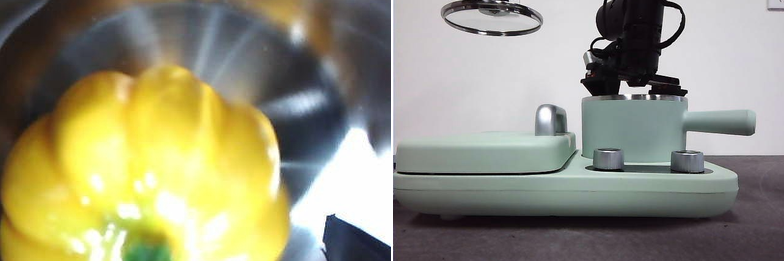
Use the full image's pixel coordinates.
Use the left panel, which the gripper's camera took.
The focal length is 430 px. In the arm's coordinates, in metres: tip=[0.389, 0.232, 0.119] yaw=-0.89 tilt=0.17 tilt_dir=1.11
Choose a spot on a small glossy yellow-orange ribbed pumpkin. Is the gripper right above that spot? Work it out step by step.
Small glossy yellow-orange ribbed pumpkin: at (143, 213)
Where the gripper would land: (165, 229)
Gap right in the image ≈ -0.003 m
Gap up in the image ≈ 0.015 m
Image right, in the arm's axes = (cos(yaw), sin(yaw)) = (cos(-0.89), sin(-0.89)) = (0.629, -0.777)
Image up, in the arm's axes = (-sin(yaw), cos(yaw)) = (0.777, 0.629)
Move = gap right * image right + gap up * image up = -0.003 * (0.629, -0.777) + 0.015 * (0.777, 0.629) = (0.010, 0.012) m
Goal = tip + move = (0.389, 0.232) + (0.010, 0.012) = (0.399, 0.244) m
Distance to move = sqrt(0.010^2 + 0.012^2) = 0.016 m
Lined up (within 0.02 m)? 0.016 < 0.02, so yes
